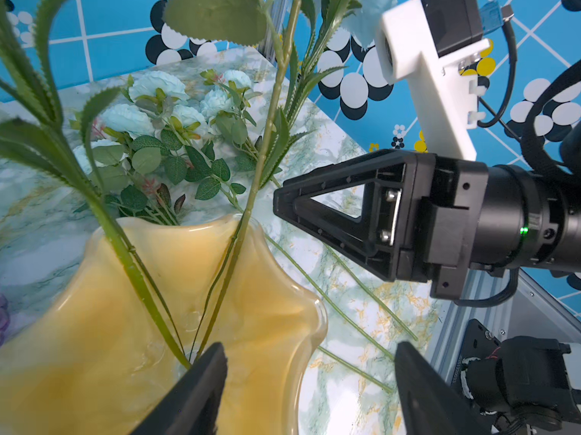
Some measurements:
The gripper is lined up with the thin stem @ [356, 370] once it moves 71 millimetres right and 267 millimetres down.
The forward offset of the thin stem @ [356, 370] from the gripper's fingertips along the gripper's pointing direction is 167 millimetres.
